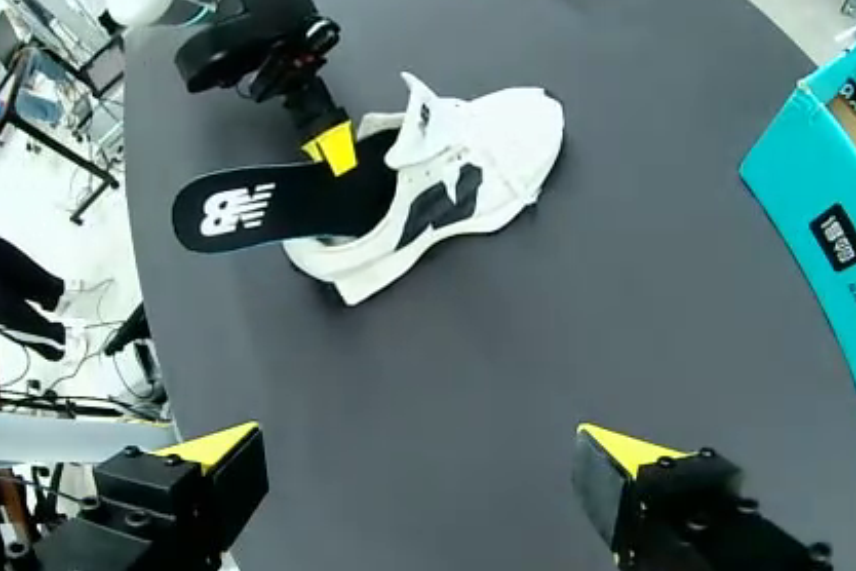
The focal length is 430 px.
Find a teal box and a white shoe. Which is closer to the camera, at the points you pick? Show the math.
Teal box: at (785, 165), depth ≈ 28.5 cm
White shoe: at (475, 161), depth ≈ 35.5 cm
Depths: 28.5 < 35.5
Closer: teal box
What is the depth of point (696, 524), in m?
0.055
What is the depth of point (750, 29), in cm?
40.4
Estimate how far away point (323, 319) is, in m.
0.421
